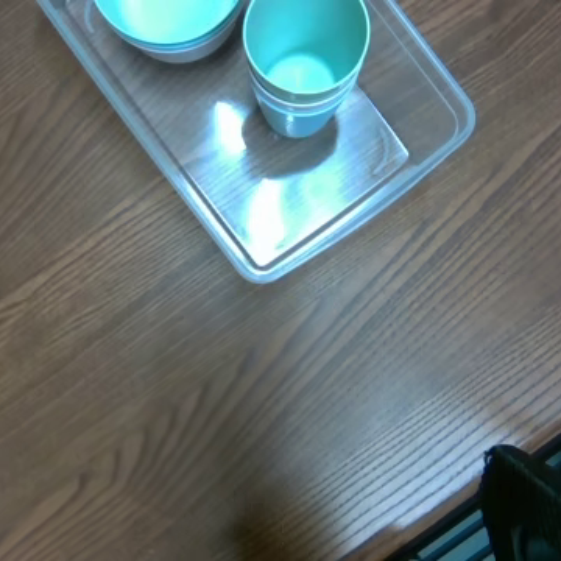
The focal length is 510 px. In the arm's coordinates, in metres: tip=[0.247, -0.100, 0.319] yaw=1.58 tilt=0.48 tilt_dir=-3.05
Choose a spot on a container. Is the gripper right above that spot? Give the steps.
Container: pixel (281, 194)
Spot straight below the gripper: (251, 331)
Gap right in the picture ≈ 0.024 m
Gap up in the picture ≈ 0.115 m
Picture right, in the arm's axes = (cos(yaw), sin(yaw)) = (cos(1.58), sin(1.58)) = (-0.009, 1.000)
Picture up, in the arm's axes = (-sin(yaw), cos(yaw)) = (-1.000, -0.009)
Move = gap right × picture right + gap up × picture up = 0.024 × (-0.009, 1.000) + 0.115 × (-1.000, -0.009) = (-0.115, 0.023) m
Target = tip + move = (0.247, -0.100) + (-0.115, 0.023) = (0.132, -0.077) m
Length of the move = √((-0.115)² + 0.023²) = 0.117 m
Lined up (within 0.02 m)? 0.117 ≥ 0.02, so no
